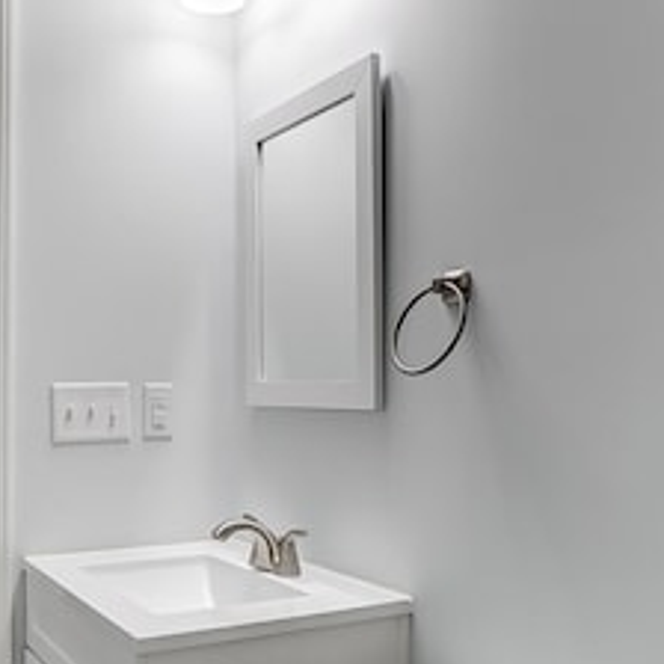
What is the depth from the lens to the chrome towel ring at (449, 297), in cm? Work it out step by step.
Opposite edges: (465, 269), (401, 375)
Real size across the line of sight ~ 19.1 cm
Apparent size = sqrt((465 - 401)**2 + (375 - 269)**2) = 124 px
Focal length ~ 910 px
Depth = focal length * real size / apparent size = 910 * 19.1 / 124 = 140.2 cm
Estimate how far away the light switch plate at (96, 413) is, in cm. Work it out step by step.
Opposite edges: (50, 413), (132, 413)
Real size across the line of sight ~ 17.5 cm
Apparent size = 132 - 50 = 82 px
Depth = focal length * real size / apparent size = 910 * 17.5 / 82 = 194.2 cm
